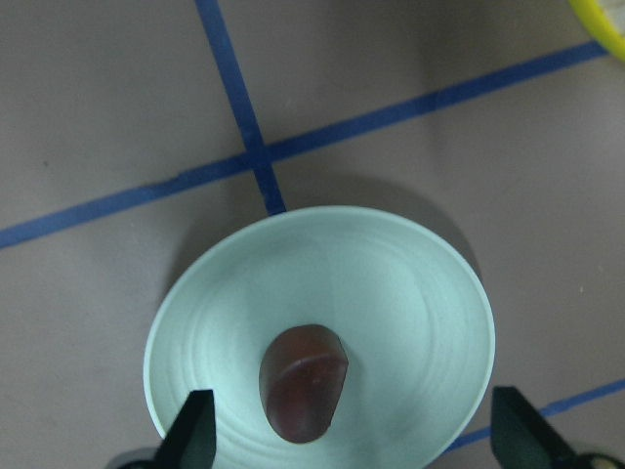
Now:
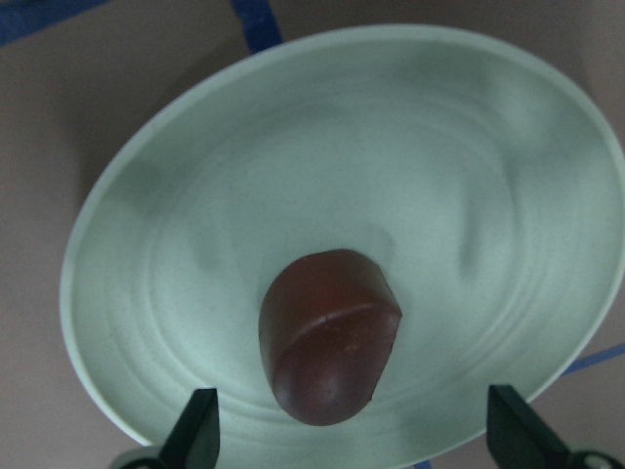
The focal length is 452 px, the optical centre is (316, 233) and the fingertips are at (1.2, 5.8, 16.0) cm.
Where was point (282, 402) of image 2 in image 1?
[272, 420]
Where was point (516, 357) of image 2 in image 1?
[438, 411]
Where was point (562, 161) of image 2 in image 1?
[446, 276]
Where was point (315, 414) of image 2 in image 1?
[293, 430]
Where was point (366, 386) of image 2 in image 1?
[326, 411]
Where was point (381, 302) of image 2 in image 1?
[335, 353]
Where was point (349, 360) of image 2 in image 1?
[314, 390]
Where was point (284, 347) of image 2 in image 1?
[275, 380]
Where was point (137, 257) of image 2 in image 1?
[189, 323]
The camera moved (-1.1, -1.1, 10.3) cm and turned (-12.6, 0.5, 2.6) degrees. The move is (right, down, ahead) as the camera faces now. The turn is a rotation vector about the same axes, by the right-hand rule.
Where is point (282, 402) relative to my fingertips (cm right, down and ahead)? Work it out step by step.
Same point in image 1: (272, 420)
Lens distortion: small
Without the rotation = (272, 420) rotated by (12.6, -0.5, -2.6) degrees = (277, 314)
Parallax in y = 314 − 402 = -88 px
Pixels from centre = 314 − 233 = 81 px
Depth = (focal length × move down − pixels from centre × move ahead) / parallax = (452 × (-1.1) − 81 × 10.3) / (-88) = (-497.2 − 834.3) / (-88) = -1331.5 / (-88) = 15.1 cm
Right of the camera = (x − centre x) × depth / focal length = (282 − 316) × 15.1 / 452 = -1.1 cm
Down from the camera = (y − centre y) × depth / focal length = (402 − 233) × 15.1 / 452 = 5.6 cm
From the fingertips = (right, down, depth) − fingertips = (-1.1, 5.6, 15.1) − (1.2, 5.8, 16.0) = (-2.3, -0.2, -0.9) cm
Would the fingertips close on that exact spot? maybe
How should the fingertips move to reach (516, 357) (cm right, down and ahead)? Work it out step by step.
Same point in image 1: (438, 411)
Lens distortion: small
Without the rotation = (438, 411) rotated by (12.6, -0.5, -2.6) degrees = (432, 298)
Parallax in x = 432 − 516 = -84 px
Pixels from centre = 432 − 316 = 116 px
Depth = (focal length × move right − pixels from centre × move ahead) / parallax = (452 × (-1.1) − 116 × 10.3) / (-84) = (-497.2 − 1194.8) / (-84) = -1692 / (-84) = 20.1 cm
Right of the camera = (x − centre x) × depth / focal length = (516 − 316) × 20.1 / 452 = 8.9 cm
Down from the camera = (y − centre y) × depth / focal length = (357 − 233) × 20.1 / 452 = 5.5 cm
From the fingertips = (right, down, depth) − fingertips = (8.9, 5.5, 20.1) − (1.2, 5.8, 16.0) = (7.7, -0.3, 4.1) cm
Would the fingertips close on that exact spot? no
